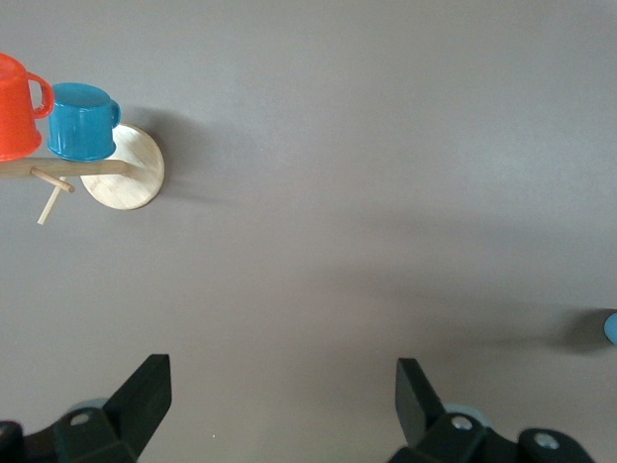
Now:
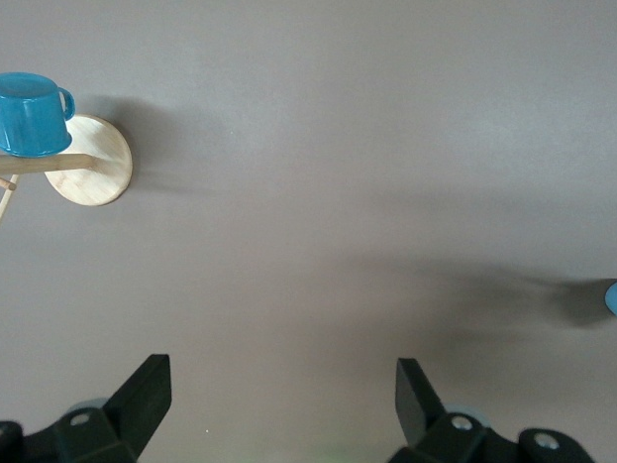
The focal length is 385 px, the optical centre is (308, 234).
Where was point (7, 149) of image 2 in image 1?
[58, 152]
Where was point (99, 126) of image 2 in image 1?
[136, 135]
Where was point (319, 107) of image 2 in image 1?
[345, 131]
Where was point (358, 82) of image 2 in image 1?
[383, 111]
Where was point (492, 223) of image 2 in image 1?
[501, 250]
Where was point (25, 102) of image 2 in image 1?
[81, 111]
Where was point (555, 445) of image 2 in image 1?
on the gripper
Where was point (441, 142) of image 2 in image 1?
[457, 171]
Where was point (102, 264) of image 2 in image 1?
[126, 265]
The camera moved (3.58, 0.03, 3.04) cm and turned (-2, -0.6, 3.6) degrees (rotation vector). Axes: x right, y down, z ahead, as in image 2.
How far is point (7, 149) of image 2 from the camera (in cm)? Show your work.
Same point in image 1: (58, 152)
Lens distortion: small
Without the rotation = (58, 152) rotated by (2, 0.6, -3.6) degrees = (57, 154)
Shift in x = 57 - 7 = 50 px
Pixels from centre = 57 - 308 = -251 px
Depth = (focal length * move right - pixels from centre * move ahead) / shift = (385 * 3.58 - (-251) * 3.04) / 50 = (1378.3 - (-763.04)) / 50 = 2141.34 / 50 = 42.8 cm
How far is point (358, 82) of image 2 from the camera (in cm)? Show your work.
Same point in image 1: (383, 111)
Lens distortion: small
Without the rotation = (383, 111) rotated by (2, 0.6, -3.6) degrees = (380, 91)
Shift in x = 380 - 358 = 22 px
Pixels from centre = 380 - 308 = 72 px
Depth = (focal length * move right - pixels from centre * move ahead) / shift = (385 * 3.58 - 72 * 3.04) / 22 = (1378.3 - 218.88) / 22 = 1159.42 / 22 = 52.7 cm
